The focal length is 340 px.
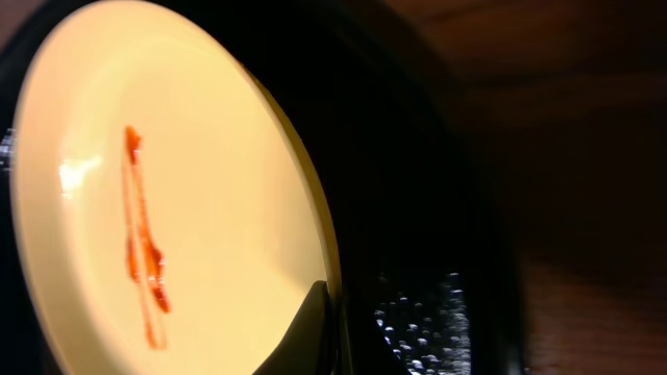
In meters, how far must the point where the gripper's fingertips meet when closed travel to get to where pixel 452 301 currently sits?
0.052

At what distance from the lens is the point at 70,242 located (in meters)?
0.197

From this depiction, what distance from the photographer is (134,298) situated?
0.186 meters

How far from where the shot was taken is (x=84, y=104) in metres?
0.185

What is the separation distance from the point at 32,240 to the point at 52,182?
34 millimetres

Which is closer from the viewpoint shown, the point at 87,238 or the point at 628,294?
the point at 628,294

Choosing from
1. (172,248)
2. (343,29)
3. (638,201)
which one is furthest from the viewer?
(172,248)

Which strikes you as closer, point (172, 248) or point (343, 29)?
point (343, 29)

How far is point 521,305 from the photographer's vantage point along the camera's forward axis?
117mm

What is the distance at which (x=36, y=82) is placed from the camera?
0.182m

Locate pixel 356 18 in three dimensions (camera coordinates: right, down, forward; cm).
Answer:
(1.1, -6.9, 13.9)

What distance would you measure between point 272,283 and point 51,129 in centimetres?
16.0

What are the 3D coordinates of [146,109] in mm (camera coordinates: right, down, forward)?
(-94, -39, 172)

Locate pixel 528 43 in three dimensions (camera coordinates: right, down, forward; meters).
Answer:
(0.069, -0.050, 0.117)

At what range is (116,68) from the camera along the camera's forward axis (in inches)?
6.76

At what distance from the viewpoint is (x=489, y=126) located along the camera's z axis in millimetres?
121

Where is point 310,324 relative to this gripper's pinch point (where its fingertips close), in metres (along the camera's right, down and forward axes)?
(-0.004, -0.007, -0.027)

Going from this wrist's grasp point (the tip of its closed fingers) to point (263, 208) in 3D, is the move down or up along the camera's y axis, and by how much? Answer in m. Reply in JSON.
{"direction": "up", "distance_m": 0.025}

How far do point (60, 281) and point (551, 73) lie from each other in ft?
0.854

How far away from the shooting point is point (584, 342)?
11.1cm

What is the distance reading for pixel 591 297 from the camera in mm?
110

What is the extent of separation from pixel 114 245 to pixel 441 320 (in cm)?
17.7

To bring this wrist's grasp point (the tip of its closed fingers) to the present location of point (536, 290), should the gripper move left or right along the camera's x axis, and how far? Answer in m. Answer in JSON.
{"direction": "right", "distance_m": 0.071}

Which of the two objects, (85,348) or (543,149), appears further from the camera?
(85,348)

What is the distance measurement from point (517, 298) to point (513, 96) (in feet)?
0.234

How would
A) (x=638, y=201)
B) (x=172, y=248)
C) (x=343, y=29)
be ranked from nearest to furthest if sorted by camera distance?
(x=638, y=201) < (x=343, y=29) < (x=172, y=248)
